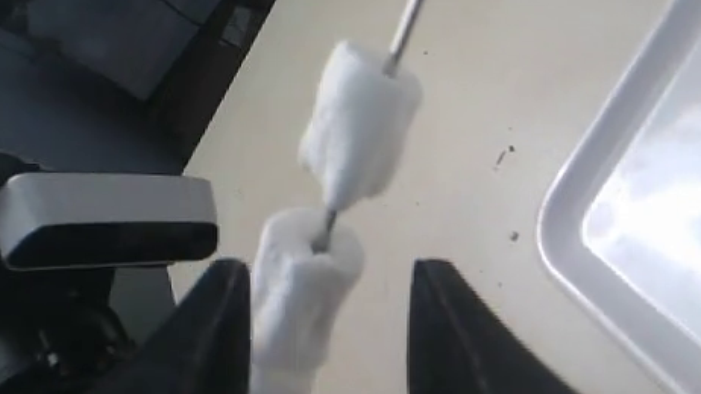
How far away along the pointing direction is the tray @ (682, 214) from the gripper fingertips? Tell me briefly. The tray @ (682, 214) lies ahead of the gripper tips, along the gripper axis, by 151 millimetres.
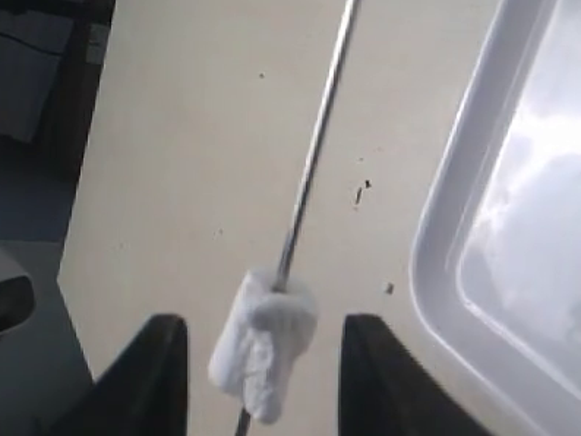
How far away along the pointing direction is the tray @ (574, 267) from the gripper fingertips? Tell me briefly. The tray @ (574, 267) lies ahead of the gripper tips, along the gripper axis, by 95 millimetres.
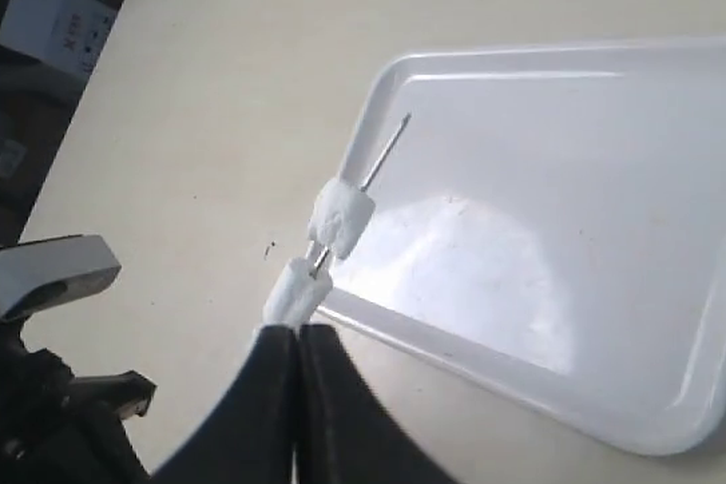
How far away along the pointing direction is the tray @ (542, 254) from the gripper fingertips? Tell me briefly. The tray @ (542, 254) lies ahead of the gripper tips, along the gripper axis, by 204 millimetres.
